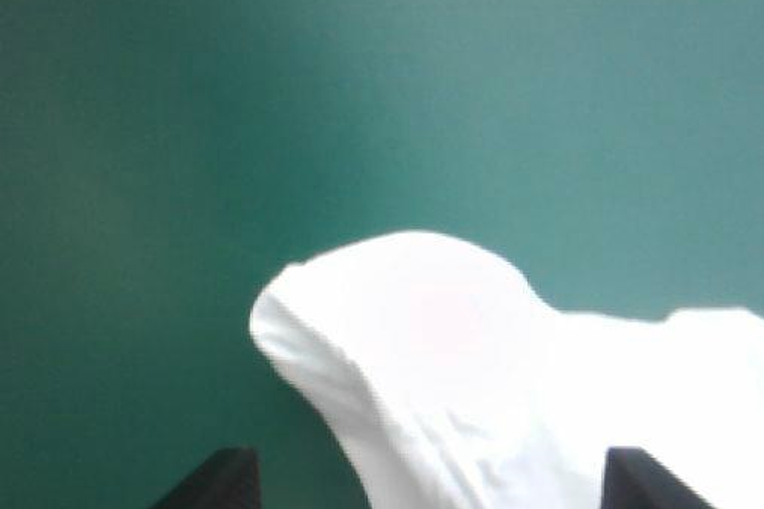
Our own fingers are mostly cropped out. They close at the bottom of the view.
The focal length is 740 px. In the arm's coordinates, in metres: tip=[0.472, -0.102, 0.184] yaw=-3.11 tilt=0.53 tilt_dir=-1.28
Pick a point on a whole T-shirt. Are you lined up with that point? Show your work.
Whole T-shirt: pixel (475, 402)
Going straight down, the gripper lands at: (481, 464)
Gap right in the image ~ -0.001 m
Gap up in the image ~ 0.016 m
Image right, in the arm's axes = (cos(yaw), sin(yaw)) = (cos(-3.11), sin(-3.11)) = (-1.000, -0.032)
Image up, in the arm's axes = (-sin(yaw), cos(yaw)) = (0.032, -1.000)
Move = gap right * image right + gap up * image up = -0.001 * (-1.000, -0.032) + 0.016 * (0.032, -1.000) = (0.002, -0.016) m
Target = tip + move = (0.472, -0.102) + (0.002, -0.016) = (0.474, -0.118) m
Distance to move = sqrt(0.002**2 + (-0.016)**2) = 0.016 m
Lined up (within 0.02 m)? 0.016 < 0.02, so yes
